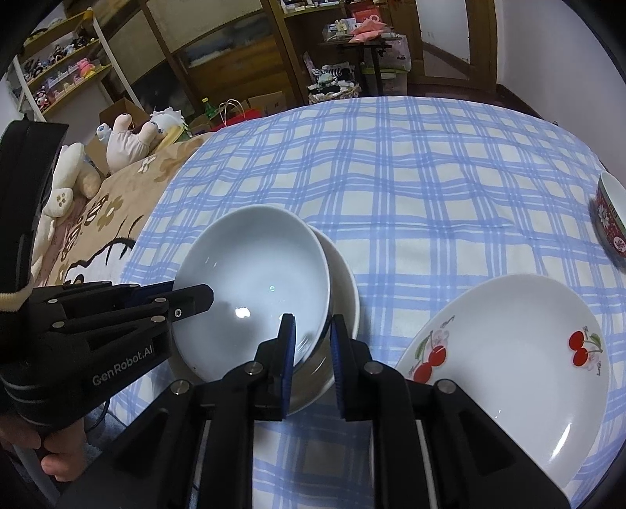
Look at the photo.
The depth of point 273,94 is 103.3 centimeters.
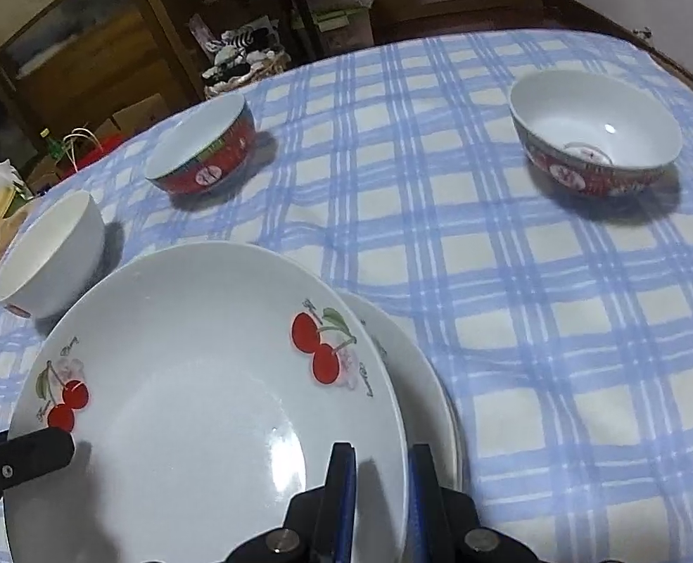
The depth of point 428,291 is 23.2 centimeters.
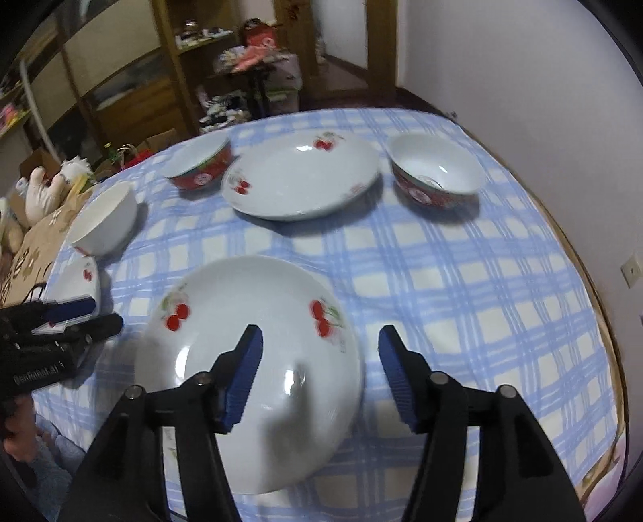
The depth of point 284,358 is 17.6 centimeters.
